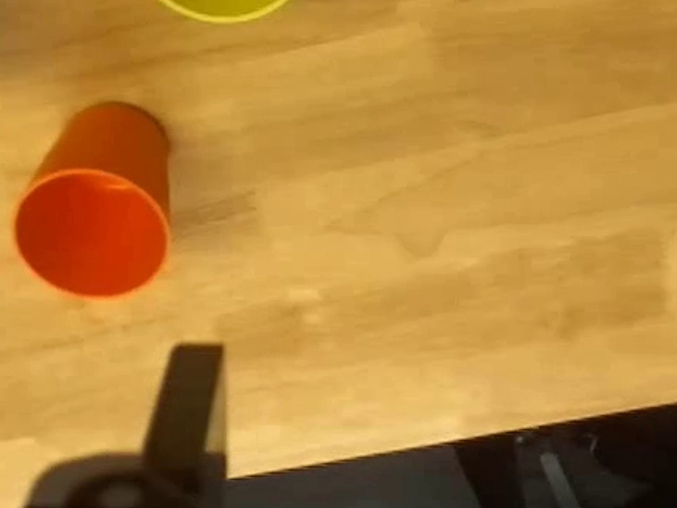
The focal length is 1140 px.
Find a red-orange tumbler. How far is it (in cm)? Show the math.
Pixel: (90, 224)
Edge pixels: (91, 106), (91, 297)
Apparent span = 297 − 106 = 191 px
Physical span ≈ 9.7 cm
Depth = focal length × physical span ÷ apparent span = 1140 × 9.7 ÷ 191 = 57.9 cm
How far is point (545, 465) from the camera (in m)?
1.694
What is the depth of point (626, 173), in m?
0.621
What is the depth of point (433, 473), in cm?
114.1
